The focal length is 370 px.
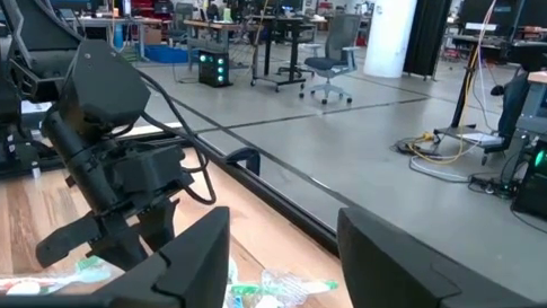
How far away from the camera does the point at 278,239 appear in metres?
0.51

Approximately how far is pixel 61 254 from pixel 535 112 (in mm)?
3101

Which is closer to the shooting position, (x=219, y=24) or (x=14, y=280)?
(x=14, y=280)

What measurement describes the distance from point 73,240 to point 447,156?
11.381 ft

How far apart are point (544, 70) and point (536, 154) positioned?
605 millimetres

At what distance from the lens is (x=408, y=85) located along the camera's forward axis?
5866 mm

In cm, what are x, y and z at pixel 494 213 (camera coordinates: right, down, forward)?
(141.5, 38.5, 242.7)

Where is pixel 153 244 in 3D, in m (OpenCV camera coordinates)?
(-0.129, 0.097, 0.384)

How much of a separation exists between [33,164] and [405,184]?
2552mm

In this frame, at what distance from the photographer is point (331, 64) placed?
4.53 metres

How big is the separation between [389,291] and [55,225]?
53.6 cm

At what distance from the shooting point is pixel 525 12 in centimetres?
286.2

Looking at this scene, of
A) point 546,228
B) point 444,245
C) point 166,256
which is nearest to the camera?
point 166,256

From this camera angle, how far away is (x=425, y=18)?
5.95m

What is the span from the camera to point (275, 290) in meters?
0.41

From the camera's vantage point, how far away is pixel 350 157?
3155 mm

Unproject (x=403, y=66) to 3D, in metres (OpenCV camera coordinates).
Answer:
(2.133, -1.452, 6.209)

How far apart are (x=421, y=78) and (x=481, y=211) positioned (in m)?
4.54

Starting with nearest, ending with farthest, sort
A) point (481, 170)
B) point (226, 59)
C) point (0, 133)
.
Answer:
point (0, 133) → point (481, 170) → point (226, 59)

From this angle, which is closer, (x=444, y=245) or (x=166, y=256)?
(x=166, y=256)

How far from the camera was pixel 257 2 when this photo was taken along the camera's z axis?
507.9 centimetres

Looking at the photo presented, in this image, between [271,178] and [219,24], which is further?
[219,24]

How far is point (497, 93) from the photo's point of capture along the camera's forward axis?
3.55 metres
